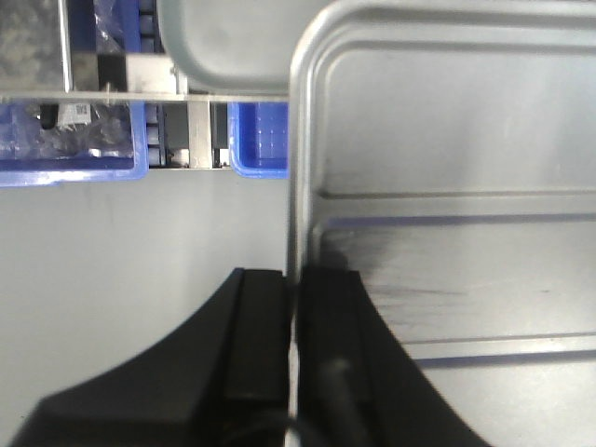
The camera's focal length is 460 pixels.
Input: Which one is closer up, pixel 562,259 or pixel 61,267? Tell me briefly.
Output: Pixel 562,259.
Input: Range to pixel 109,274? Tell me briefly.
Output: Looks like 40 inches.
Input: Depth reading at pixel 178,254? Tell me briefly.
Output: That's 40 inches.
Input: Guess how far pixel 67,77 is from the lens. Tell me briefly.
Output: Its depth is about 9 inches.
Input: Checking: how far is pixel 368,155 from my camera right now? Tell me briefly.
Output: I'd estimate 5 inches.
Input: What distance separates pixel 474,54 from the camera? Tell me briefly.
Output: About 5 inches from the camera.
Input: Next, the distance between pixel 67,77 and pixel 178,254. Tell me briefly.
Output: Roughly 32 inches in a straight line.
